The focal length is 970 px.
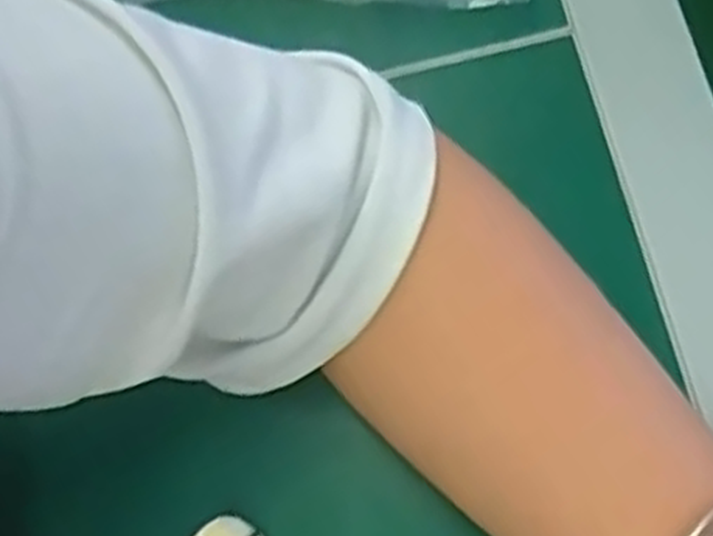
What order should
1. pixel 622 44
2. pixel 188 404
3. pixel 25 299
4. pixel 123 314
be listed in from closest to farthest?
pixel 25 299 → pixel 123 314 → pixel 188 404 → pixel 622 44

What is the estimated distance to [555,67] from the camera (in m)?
0.34

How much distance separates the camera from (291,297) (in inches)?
10.14

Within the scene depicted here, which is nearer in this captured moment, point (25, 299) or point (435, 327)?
point (25, 299)

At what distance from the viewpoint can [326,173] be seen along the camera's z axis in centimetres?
24.3

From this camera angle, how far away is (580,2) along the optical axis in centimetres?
34.8

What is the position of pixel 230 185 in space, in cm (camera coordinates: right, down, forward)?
(-2.8, -1.9, 22.3)

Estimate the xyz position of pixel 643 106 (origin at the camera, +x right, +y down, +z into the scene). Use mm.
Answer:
(102, -58, 339)

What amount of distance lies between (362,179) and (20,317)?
9.1cm

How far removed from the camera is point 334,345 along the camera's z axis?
0.896 ft

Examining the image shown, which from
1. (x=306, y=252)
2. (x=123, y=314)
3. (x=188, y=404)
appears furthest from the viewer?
(x=188, y=404)

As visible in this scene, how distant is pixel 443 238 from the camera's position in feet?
0.86

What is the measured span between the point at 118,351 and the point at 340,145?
7.5 cm

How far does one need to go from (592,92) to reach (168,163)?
0.18 metres

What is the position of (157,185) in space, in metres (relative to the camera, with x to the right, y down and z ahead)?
(-0.043, -0.018, 0.213)

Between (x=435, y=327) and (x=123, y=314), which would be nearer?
(x=123, y=314)

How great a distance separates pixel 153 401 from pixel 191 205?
0.316ft

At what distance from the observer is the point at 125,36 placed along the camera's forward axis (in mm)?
215

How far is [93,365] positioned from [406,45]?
0.18m

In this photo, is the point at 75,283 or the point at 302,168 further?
the point at 302,168

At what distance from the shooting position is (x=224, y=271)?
229mm

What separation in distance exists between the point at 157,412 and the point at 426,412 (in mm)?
83

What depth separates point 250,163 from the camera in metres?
0.23
